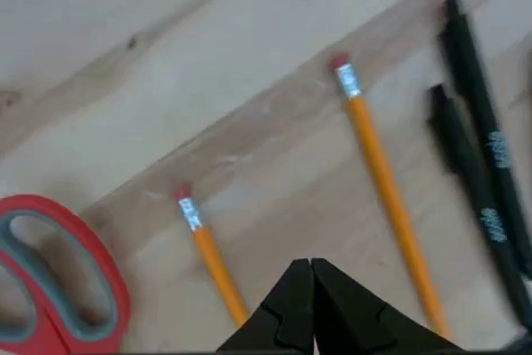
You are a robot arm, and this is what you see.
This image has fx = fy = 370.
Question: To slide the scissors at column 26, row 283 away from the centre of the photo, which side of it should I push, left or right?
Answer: right

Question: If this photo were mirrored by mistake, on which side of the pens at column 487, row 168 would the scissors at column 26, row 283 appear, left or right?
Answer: right

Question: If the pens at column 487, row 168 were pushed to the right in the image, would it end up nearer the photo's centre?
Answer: no

